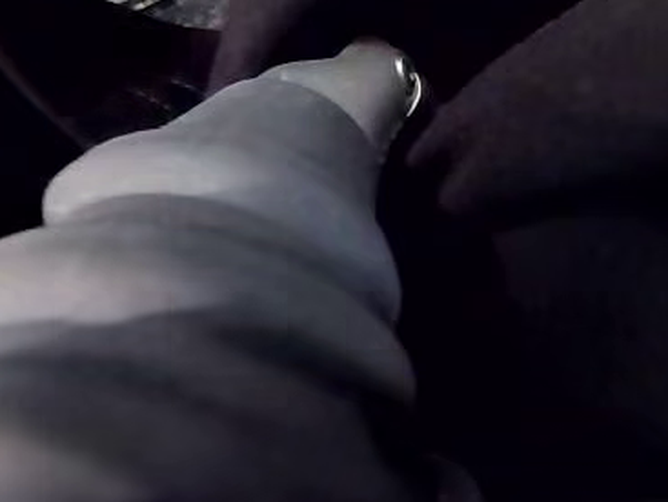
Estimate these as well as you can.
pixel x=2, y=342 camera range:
6 centimetres
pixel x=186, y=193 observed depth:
7 centimetres
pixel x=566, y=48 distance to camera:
8 centimetres
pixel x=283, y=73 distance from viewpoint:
8 centimetres
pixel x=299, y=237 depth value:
7 centimetres
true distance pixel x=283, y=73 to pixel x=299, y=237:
3 centimetres
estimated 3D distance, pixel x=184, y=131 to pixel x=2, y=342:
3 centimetres
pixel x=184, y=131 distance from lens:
8 centimetres
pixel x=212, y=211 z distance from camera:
7 centimetres
